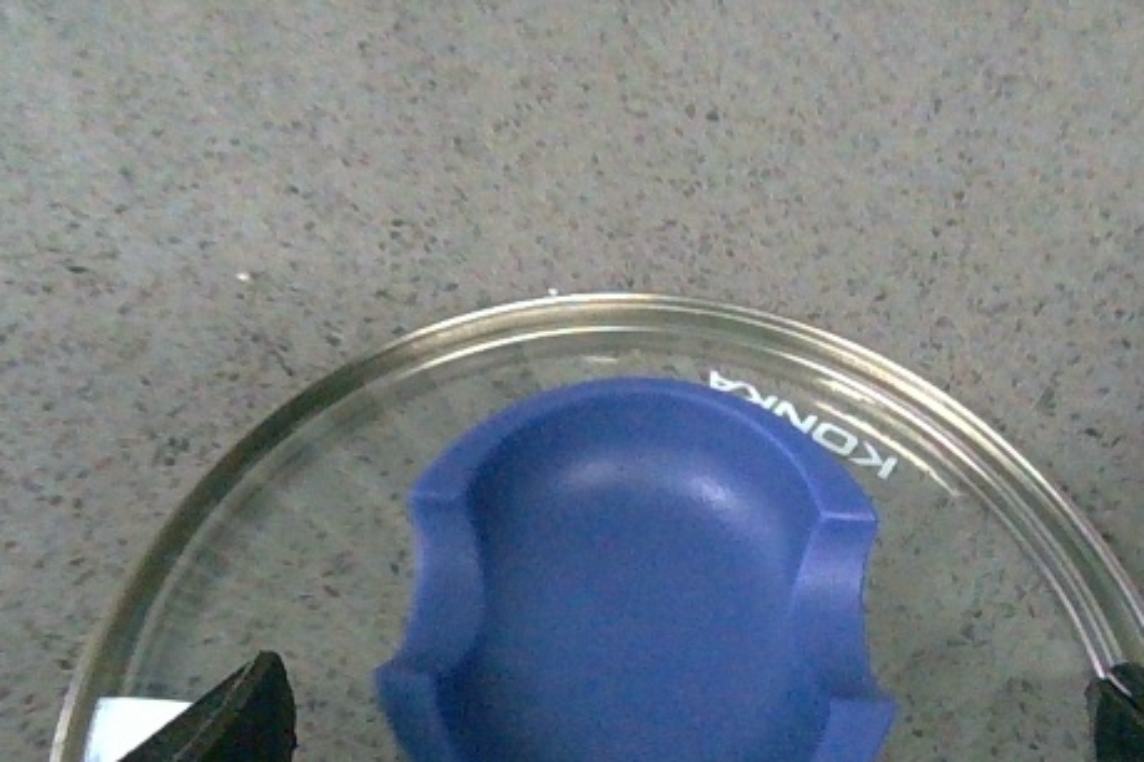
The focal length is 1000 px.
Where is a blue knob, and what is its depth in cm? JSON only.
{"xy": [634, 633], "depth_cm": 11.3}
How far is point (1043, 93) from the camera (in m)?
0.244
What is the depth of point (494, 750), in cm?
10.1
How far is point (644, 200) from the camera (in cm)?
22.2
